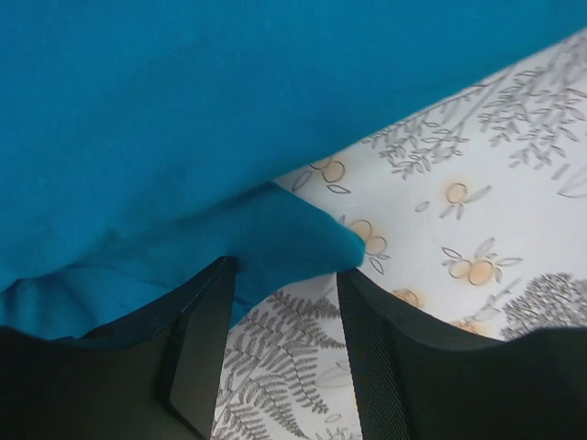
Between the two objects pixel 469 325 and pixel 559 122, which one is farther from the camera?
pixel 469 325

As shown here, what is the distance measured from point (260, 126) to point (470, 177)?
86 millimetres

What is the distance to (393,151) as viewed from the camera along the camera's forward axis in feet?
0.454

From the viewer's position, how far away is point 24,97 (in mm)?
120

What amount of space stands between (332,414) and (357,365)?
0.354ft

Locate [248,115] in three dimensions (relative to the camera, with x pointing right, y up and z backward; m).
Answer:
(-0.013, 0.037, -0.125)

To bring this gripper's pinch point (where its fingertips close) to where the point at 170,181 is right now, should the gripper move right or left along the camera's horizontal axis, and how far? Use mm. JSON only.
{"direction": "left", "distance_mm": 41}

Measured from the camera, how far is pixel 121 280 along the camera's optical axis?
0.150 meters

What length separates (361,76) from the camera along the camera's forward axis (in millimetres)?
121

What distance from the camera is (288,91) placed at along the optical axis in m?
0.122

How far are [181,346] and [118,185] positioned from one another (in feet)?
0.251

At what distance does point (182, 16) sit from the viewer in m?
0.113

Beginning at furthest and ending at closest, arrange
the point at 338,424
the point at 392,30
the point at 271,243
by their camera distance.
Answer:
the point at 338,424, the point at 271,243, the point at 392,30

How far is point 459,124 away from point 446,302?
0.081 meters

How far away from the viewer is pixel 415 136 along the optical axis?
137 millimetres

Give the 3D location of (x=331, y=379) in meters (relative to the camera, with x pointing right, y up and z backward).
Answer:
(0.023, -0.080, -0.183)

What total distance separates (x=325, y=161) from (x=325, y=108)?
22 millimetres

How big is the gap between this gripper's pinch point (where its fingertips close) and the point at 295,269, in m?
0.006

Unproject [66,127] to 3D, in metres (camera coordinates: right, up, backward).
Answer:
(-0.076, 0.033, -0.124)

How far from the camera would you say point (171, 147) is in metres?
0.127

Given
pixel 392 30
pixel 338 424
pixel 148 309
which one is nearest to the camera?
pixel 148 309

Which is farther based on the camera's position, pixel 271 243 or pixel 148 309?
pixel 271 243

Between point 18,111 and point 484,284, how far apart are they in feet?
0.651

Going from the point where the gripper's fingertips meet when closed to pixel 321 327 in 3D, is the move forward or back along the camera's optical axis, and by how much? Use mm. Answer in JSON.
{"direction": "forward", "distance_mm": 21}

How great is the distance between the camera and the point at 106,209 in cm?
13.2

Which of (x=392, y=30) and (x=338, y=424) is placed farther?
(x=338, y=424)

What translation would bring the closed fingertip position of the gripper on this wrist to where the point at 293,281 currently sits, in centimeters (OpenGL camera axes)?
(0.5, -0.7, -0.7)
